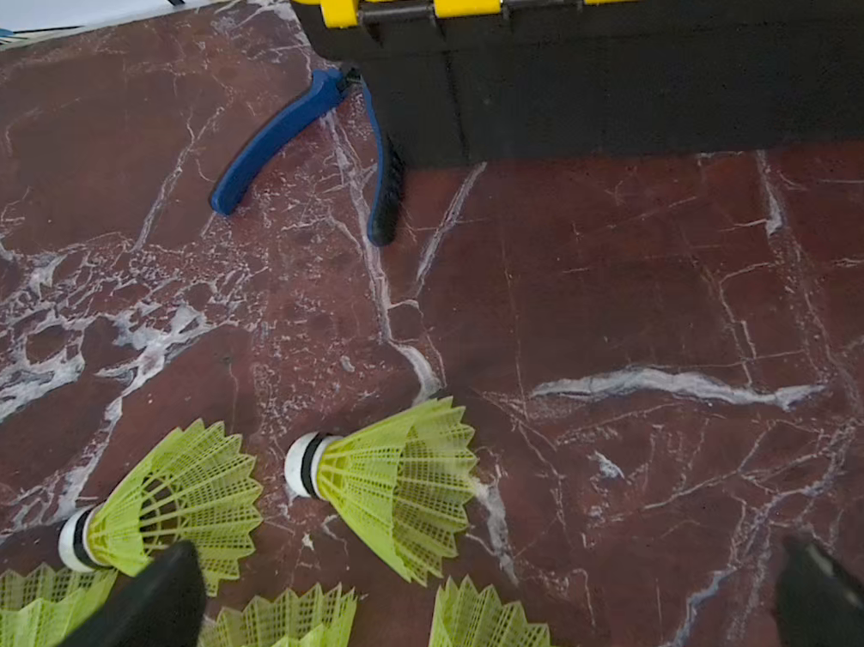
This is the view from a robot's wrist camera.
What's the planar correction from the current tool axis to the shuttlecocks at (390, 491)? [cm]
The sideways and vertical offset from the gripper's axis to the shuttlecocks at (390, 491) is 3.6 centimeters to the left and 8.0 centimeters down.
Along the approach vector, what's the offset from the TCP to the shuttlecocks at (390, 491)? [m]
0.085 meters from the fingertips.
